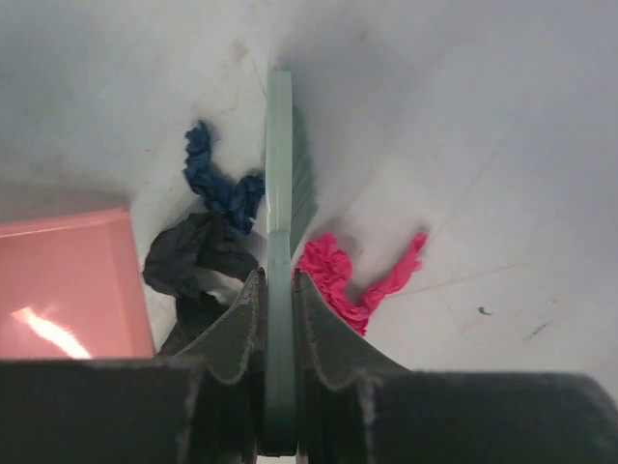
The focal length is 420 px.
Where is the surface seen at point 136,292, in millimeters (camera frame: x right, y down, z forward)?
(-114, 40, 268)

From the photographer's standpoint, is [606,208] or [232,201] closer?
[232,201]

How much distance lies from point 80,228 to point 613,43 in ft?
1.121

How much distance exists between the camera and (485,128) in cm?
26.3

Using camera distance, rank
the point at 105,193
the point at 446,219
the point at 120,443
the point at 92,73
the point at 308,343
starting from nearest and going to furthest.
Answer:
the point at 120,443
the point at 308,343
the point at 92,73
the point at 105,193
the point at 446,219

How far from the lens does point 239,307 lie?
10.7 centimetres

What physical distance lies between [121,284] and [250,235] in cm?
9.1

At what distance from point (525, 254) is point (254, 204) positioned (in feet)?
0.619

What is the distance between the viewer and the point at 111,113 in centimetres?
23.6

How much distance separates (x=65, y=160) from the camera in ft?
0.792

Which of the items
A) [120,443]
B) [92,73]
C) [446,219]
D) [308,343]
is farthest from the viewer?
[446,219]

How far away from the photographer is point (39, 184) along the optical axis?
244 mm

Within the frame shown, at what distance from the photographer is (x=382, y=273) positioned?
28.5cm

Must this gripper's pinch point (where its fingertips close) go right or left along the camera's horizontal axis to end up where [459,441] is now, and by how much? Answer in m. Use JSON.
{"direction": "right", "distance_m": 0.021}

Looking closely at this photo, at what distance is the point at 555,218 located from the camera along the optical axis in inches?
11.28

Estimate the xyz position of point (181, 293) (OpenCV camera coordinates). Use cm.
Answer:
(-8.0, 3.8, 25.7)

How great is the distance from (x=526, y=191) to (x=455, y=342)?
116 mm

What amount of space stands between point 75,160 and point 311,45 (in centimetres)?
15.5

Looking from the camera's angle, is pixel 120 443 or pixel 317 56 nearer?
pixel 120 443

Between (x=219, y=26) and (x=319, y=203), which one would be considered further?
(x=319, y=203)

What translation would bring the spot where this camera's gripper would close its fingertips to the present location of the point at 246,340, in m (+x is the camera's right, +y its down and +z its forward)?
(-0.003, 0.006, -0.062)

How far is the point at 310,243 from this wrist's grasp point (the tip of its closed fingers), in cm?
11.8

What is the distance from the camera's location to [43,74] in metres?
0.226

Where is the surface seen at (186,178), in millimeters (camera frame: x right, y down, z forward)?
(-75, -33, 251)

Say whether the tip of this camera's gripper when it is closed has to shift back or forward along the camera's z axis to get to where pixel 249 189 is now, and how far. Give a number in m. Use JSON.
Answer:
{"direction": "forward", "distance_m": 0.107}

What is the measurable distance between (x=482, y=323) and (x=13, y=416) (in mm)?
317

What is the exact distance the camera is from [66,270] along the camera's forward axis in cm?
25.7
